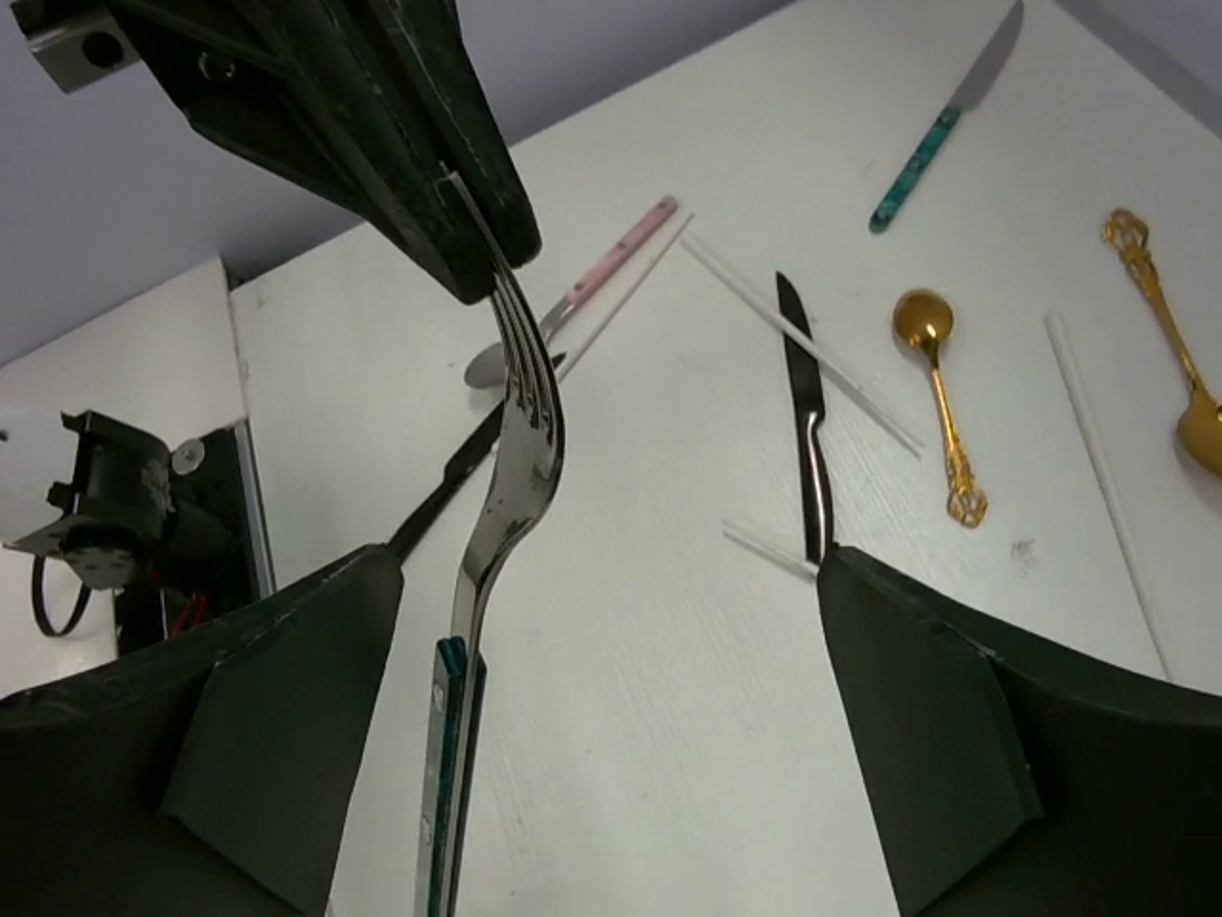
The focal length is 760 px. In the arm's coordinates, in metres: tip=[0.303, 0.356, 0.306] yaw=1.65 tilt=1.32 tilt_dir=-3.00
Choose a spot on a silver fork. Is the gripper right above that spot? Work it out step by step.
Silver fork: pixel (527, 467)
Going straight down, the gripper lands at: (604, 560)
Gap right in the image ≈ -0.006 m
Gap up in the image ≈ 0.006 m
Image right, in the arm's axes = (cos(yaw), sin(yaw)) = (cos(1.65), sin(1.65)) = (-0.079, 0.997)
Image up, in the arm's axes = (-sin(yaw), cos(yaw)) = (-0.997, -0.079)
Move = gap right × image right + gap up × image up = -0.006 × (-0.079, 0.997) + 0.006 × (-0.997, -0.079) = (-0.006, -0.006) m
Target = tip + move = (0.303, 0.356) + (-0.006, -0.006) = (0.297, 0.350) m
Distance to move = √((-0.006)² + (-0.006)²) = 0.008 m
Lined up (within 0.02 m)? 0.008 < 0.02, so yes
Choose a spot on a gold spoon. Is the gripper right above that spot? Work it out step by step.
Gold spoon: pixel (923, 319)
Going straight down, the gripper lands at: (604, 560)
Gap right in the image ≈ 0.136 m
Gap up in the image ≈ 0.240 m
Image right, in the arm's axes = (cos(yaw), sin(yaw)) = (cos(1.65), sin(1.65)) = (-0.079, 0.997)
Image up, in the arm's axes = (-sin(yaw), cos(yaw)) = (-0.997, -0.079)
Move = gap right × image right + gap up × image up = 0.136 × (-0.079, 0.997) + 0.240 × (-0.997, -0.079) = (-0.250, 0.117) m
Target = tip + move = (0.303, 0.356) + (-0.250, 0.117) = (0.053, 0.473) m
Distance to move = √((-0.250)² + 0.117²) = 0.276 m
Lined up (within 0.02 m)? 0.276 ≥ 0.02, so no
